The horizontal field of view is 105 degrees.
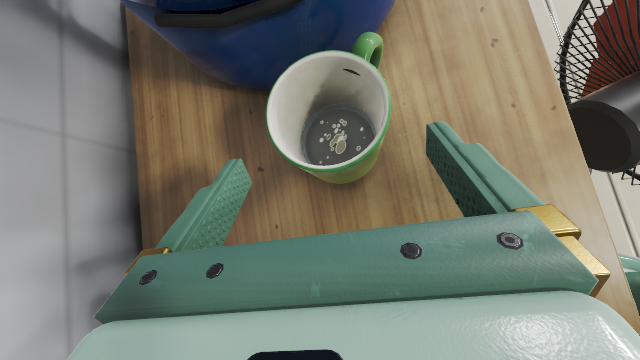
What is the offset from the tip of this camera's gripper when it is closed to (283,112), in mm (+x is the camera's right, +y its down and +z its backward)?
(-34, -35, -31)

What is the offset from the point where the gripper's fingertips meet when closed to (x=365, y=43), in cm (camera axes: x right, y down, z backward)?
(2.4, -7.6, -1.3)

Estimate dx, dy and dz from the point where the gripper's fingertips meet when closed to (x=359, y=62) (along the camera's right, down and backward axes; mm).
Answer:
(18, -59, -3)

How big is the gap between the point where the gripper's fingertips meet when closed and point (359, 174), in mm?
61

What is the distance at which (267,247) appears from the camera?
6.9 centimetres

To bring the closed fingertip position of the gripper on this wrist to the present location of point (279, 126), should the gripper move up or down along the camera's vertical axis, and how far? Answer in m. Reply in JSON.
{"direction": "up", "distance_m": 0.024}

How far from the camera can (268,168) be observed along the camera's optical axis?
260 mm

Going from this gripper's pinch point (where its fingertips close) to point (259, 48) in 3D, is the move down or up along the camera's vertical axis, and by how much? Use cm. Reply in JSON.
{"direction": "up", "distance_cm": 8.7}

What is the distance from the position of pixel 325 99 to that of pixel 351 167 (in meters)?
0.091

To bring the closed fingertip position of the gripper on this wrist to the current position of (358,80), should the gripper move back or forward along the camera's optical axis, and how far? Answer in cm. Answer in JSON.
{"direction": "forward", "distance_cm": 2.5}

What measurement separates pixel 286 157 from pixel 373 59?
0.114 m

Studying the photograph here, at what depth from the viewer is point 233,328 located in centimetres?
5.1

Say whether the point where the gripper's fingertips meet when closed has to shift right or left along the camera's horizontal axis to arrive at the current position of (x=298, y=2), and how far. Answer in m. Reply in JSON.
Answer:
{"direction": "left", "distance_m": 0.020}

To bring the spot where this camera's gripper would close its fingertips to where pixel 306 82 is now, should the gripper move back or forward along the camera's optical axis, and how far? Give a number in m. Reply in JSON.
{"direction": "forward", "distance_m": 0.031}

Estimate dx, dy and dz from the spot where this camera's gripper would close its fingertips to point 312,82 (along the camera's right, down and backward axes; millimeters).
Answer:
(-12, -59, -35)

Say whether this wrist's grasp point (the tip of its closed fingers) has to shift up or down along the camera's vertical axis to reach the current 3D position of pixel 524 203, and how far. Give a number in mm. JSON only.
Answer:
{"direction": "down", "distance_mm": 22}

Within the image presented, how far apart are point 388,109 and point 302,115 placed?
90 mm

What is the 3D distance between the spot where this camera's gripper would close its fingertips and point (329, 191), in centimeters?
9.7

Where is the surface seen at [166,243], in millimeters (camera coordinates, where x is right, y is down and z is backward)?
(-62, 26, -100)

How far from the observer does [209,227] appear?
0.113 m
